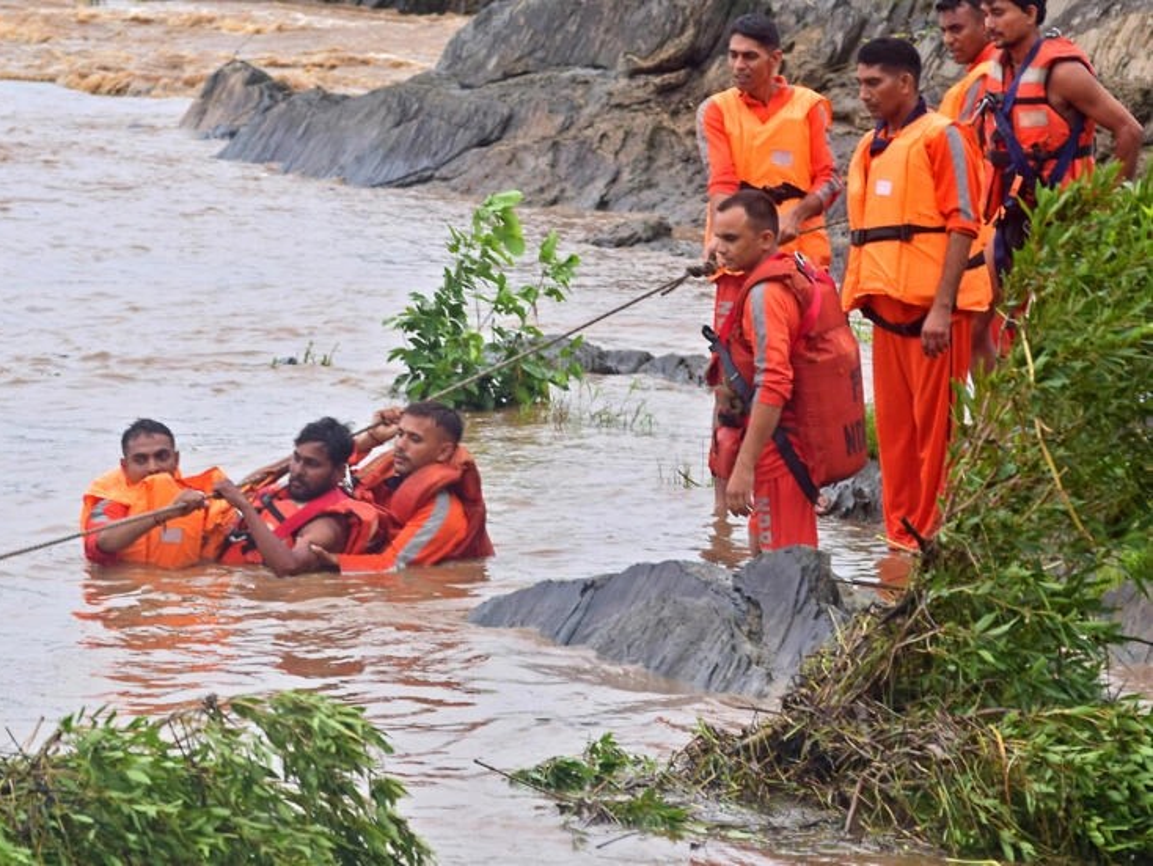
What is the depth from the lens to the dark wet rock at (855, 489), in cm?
1907.8
